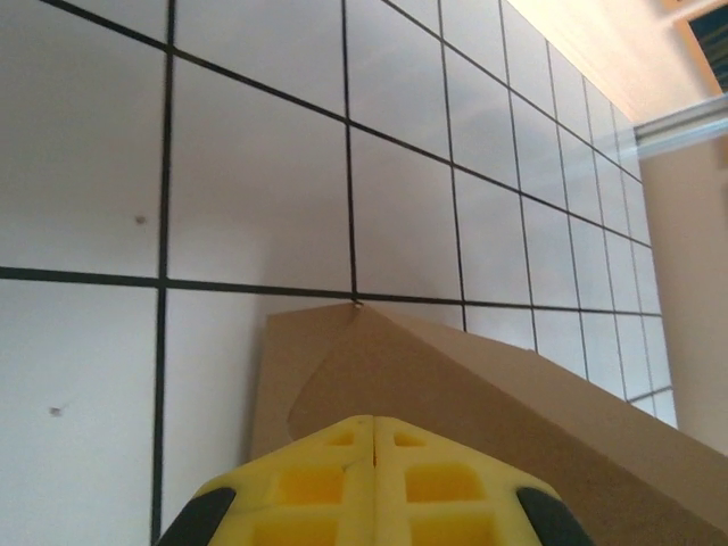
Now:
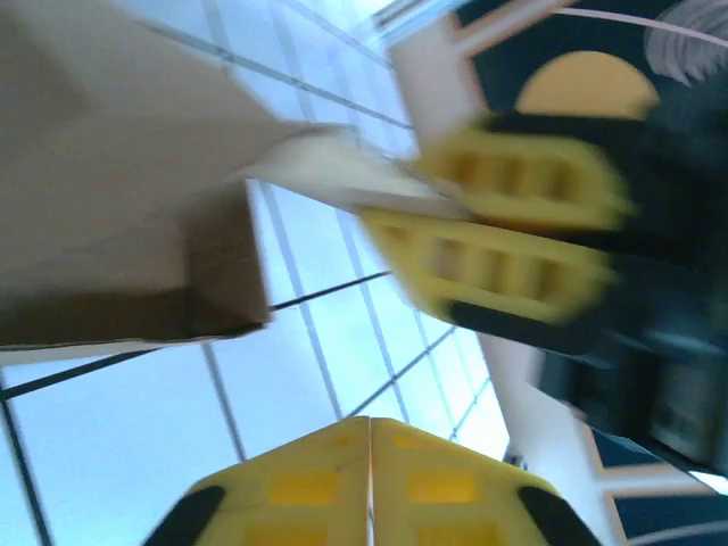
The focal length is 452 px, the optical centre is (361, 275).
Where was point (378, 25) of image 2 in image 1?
[636, 138]
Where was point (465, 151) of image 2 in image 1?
moved
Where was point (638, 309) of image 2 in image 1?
out of view
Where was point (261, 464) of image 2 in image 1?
on the gripper
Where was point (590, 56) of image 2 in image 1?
out of view
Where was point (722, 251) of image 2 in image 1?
out of view
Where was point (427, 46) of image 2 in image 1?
[687, 165]
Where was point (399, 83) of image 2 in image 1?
[647, 199]
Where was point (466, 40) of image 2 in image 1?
out of view
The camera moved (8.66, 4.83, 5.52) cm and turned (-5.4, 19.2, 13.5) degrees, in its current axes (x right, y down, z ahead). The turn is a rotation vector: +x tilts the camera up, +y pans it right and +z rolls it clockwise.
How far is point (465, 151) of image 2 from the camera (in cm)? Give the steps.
Match in image 1: it moved, so can't triangulate
Depth by eye ≈ 11.2 cm
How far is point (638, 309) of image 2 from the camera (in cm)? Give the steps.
Match in image 1: out of view, so can't triangulate
Depth by eye ≈ 10.1 cm
